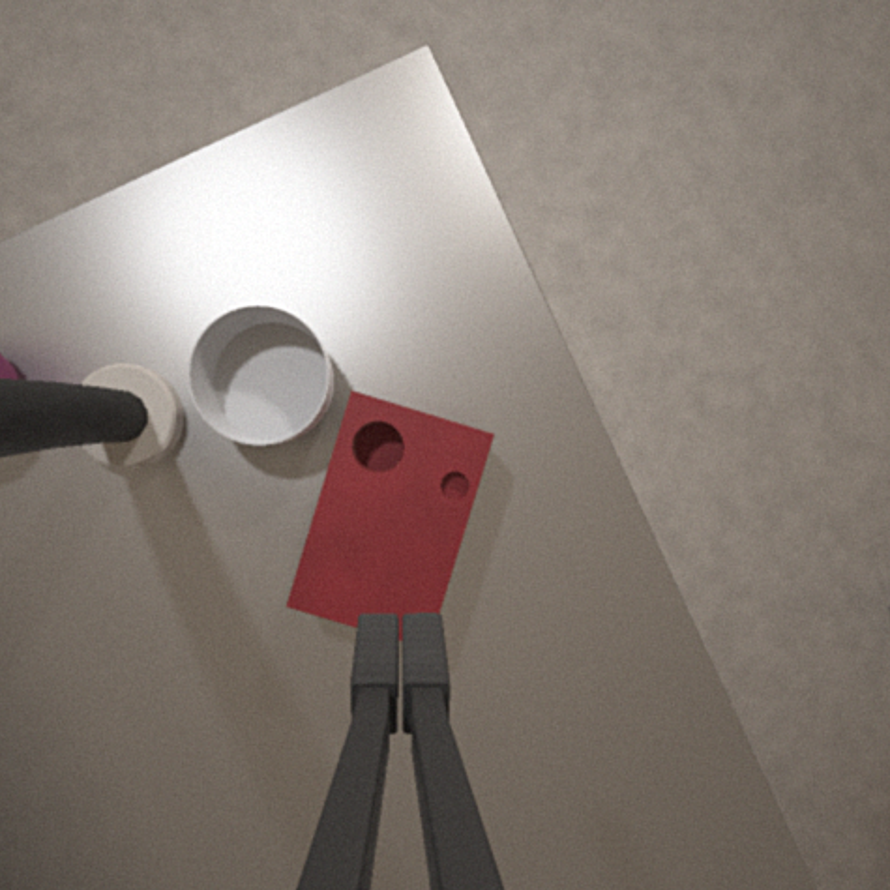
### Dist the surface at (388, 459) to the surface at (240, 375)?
15.3 centimetres.

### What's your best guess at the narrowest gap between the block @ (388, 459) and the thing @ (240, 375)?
1.9 centimetres.

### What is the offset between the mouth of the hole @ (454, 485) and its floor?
0.9 centimetres.

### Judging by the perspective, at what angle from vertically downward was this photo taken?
6 deg.

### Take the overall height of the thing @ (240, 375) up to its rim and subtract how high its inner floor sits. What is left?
5.2 centimetres.

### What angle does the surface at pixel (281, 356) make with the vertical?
90 deg.

